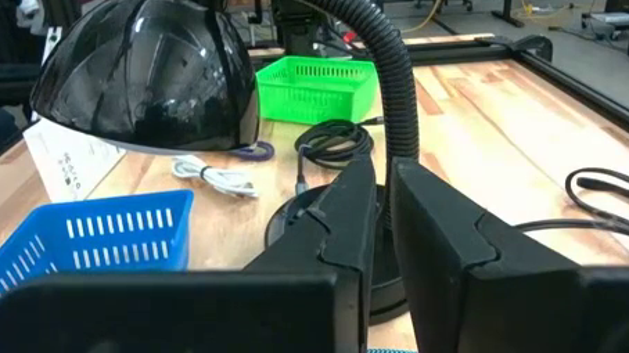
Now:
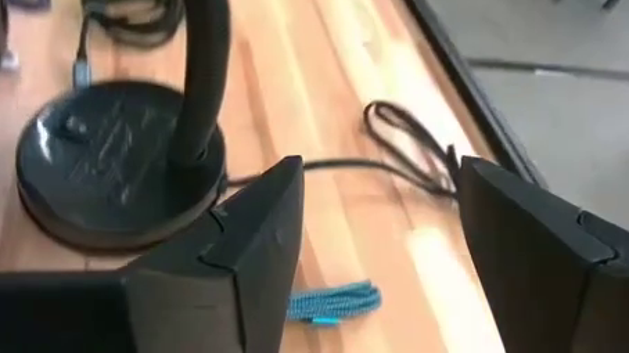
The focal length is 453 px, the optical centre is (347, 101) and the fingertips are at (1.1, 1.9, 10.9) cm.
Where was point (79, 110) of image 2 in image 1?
[300, 203]
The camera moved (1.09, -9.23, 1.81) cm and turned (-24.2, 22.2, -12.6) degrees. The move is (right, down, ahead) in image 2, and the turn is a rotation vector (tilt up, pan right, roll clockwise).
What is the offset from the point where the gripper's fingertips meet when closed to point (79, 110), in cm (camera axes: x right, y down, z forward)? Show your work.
Same point in image 1: (300, 203)
Lens distortion: small
With the camera's turn undone = (300, 203) rotated by (24.2, -22.2, 12.6) degrees = (101, -28)
Parallax in y = -28 − 110 = -138 px
Pixels from centre = -28 − 101 = -129 px
Depth = (focal length × move down − pixels from centre × move ahead) / parallax = (453 × (-9.23) − (-129) × 1.81) / (-138) = (-4181.19 − (-233.49)) / (-138) = -3947.7 / (-138) = 28.6 cm
Right of the camera ≈ -17.1 cm
Down from the camera ≈ 0.5 cm
Offset = (right, down, depth) − fingertips = (-17.1, 0.5, 28.6) − (1.1, 1.9, 10.9) = (-18.2, -1.4, 17.7) cm
Between the fingers? no
